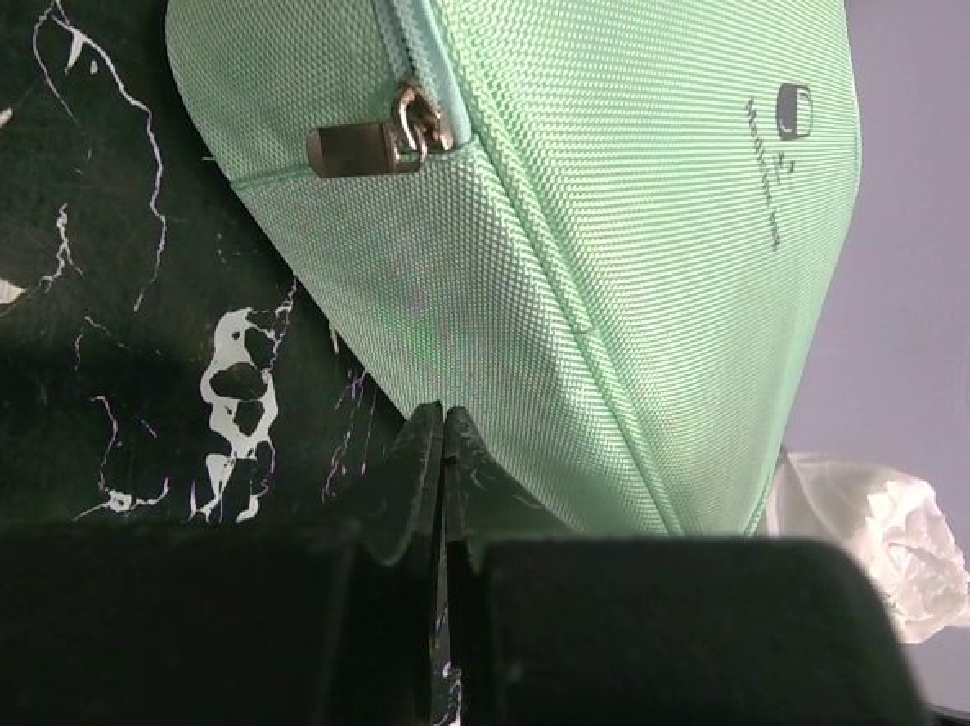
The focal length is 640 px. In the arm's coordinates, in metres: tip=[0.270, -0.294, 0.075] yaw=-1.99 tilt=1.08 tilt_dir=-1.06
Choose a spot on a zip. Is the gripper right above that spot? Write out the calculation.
Zip: pixel (426, 121)
Where the gripper would land: (279, 388)
Error right in the picture: about -0.026 m (as if seen from straight overhead; perspective puts the point's pixel right of the landing spot)
Error up in the picture: about 0.061 m
Picture right, in the arm's axes = (cos(yaw), sin(yaw)) = (cos(-1.99), sin(-1.99)) = (-0.407, -0.913)
Picture up, in the arm's axes = (-sin(yaw), cos(yaw)) = (0.913, -0.407)
Move = error right * picture right + error up * picture up = -0.026 * (-0.407, -0.913) + 0.061 * (0.913, -0.407) = (0.066, -0.001) m
Goal = tip + move = (0.270, -0.294) + (0.066, -0.001) = (0.336, -0.295) m
Distance to move = sqrt(0.066^2 + (-0.001)^2) = 0.066 m
Lined up (within 0.02 m)? 0.066 >= 0.02, so no
